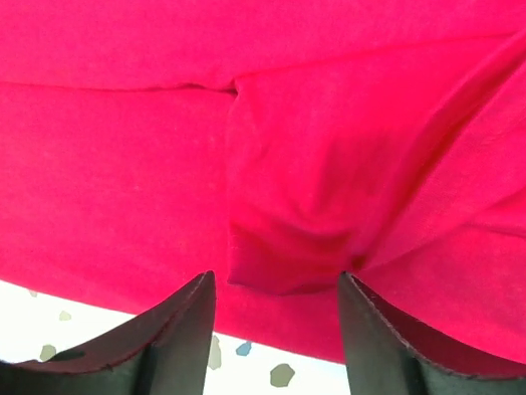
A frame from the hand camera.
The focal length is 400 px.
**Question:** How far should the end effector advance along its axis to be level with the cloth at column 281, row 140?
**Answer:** 5.9 cm from the fingertips.

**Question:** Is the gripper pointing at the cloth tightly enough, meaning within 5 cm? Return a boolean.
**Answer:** true

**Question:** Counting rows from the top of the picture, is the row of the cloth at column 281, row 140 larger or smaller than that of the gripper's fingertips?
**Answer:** The row number is smaller for the cloth at column 281, row 140.

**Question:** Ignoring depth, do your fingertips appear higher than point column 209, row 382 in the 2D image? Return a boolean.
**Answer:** True.

